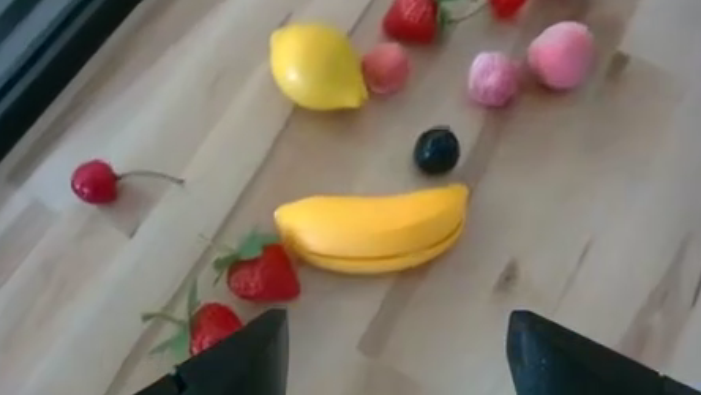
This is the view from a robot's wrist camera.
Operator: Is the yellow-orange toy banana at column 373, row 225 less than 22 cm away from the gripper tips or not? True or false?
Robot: True
